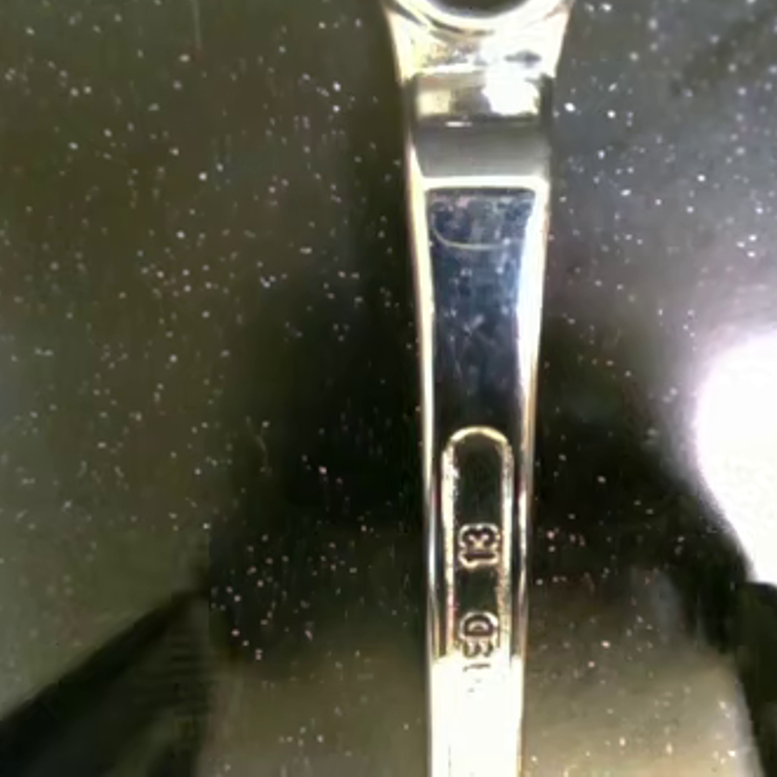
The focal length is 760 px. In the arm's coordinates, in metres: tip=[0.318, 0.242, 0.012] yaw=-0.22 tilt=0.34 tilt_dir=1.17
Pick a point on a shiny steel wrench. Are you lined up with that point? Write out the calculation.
Shiny steel wrench: at (477, 379)
Where the gripper would land: (458, 637)
Gap right in the image ≈ 0.002 m
Gap up in the image ≈ 0.033 m
Image right, in the arm's axes = (cos(yaw), sin(yaw)) = (cos(-0.22), sin(-0.22)) = (0.976, -0.218)
Image up, in the arm's axes = (-sin(yaw), cos(yaw)) = (0.218, 0.976)
Move = gap right × image right + gap up × image up = 0.002 × (0.976, -0.218) + 0.033 × (0.218, 0.976) = (0.009, 0.032) m
Target = tip + move = (0.318, 0.242) + (0.009, 0.032) = (0.327, 0.274) m
Distance to move = √(0.009² + 0.032²) = 0.033 m
Lined up (within 0.02 m)? 0.033 ≥ 0.02, so no
